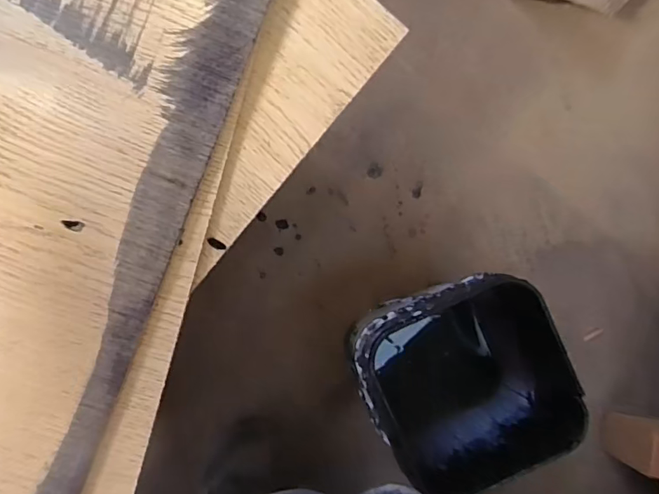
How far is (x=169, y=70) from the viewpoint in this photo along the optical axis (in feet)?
1.42

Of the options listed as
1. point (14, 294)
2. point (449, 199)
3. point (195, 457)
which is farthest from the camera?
point (449, 199)

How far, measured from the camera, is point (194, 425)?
2.225ft

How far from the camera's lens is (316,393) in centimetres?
69.2

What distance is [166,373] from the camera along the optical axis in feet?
1.44

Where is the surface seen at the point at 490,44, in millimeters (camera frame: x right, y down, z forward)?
(221, -277, 725)

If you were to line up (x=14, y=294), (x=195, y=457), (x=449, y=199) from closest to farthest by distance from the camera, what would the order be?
1. (x=14, y=294)
2. (x=195, y=457)
3. (x=449, y=199)

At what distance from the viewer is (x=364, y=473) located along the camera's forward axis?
25.94 inches

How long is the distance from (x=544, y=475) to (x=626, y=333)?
0.27m

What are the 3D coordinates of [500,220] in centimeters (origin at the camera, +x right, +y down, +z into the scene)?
(25.0, -3.9, 76.6)

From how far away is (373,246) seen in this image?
0.73 metres

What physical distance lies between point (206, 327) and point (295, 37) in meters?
0.40

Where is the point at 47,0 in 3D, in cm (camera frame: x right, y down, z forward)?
(-23.7, -20.7, 42.0)

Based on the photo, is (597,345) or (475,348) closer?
(475,348)

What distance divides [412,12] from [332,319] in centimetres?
43.2

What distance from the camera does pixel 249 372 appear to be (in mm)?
696

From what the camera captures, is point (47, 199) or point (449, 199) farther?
point (449, 199)

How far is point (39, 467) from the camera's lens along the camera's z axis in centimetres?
41.2

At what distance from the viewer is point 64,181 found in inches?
16.58

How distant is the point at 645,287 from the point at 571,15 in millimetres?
421

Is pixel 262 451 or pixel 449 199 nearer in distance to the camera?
pixel 262 451

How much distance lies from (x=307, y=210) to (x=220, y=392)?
0.28 meters

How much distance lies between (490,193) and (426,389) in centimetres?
29.8
